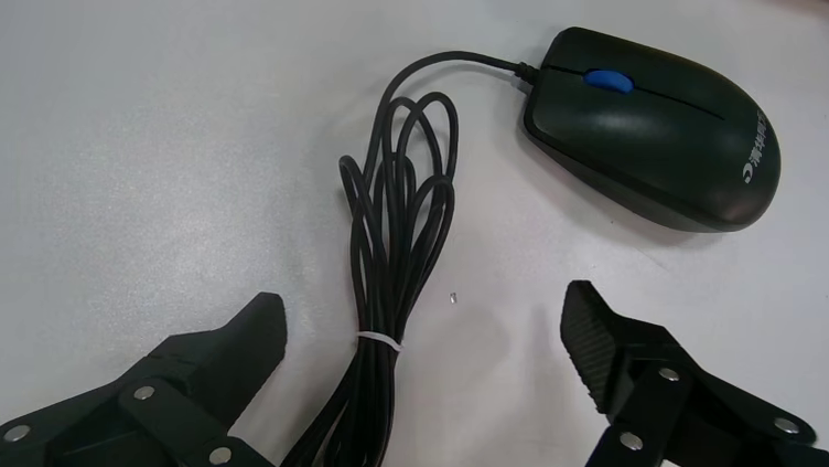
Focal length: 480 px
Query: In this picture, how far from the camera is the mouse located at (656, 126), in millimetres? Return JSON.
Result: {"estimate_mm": 188}
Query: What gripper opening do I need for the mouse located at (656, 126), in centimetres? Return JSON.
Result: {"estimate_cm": 6}
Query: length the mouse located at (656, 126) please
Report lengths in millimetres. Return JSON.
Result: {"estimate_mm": 109}
